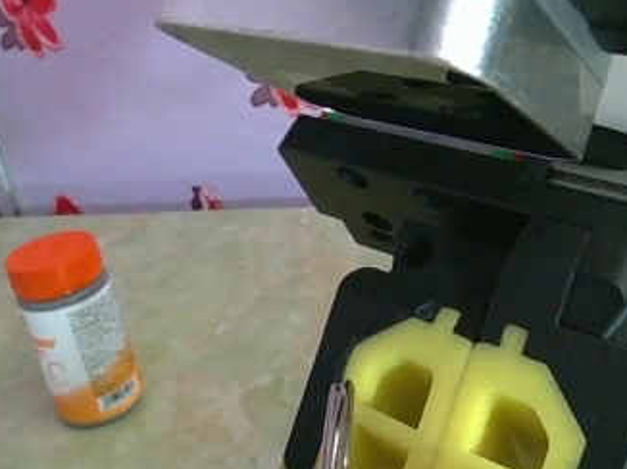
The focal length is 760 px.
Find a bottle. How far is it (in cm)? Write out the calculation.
Pixel: (56, 271)
Opposite edges: (45, 237), (108, 421)
Size in the image = √((108 − 45)² + (421 − 237)²) = 194 px
Actual size ≈ 11.4 cm
Distance from the camera = focal length × actual size ÷ size in the image = 760 × 11.4 ÷ 194 = 44.7 cm
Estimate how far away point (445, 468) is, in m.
0.11
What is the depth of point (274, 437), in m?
0.42
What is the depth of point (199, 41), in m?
0.08
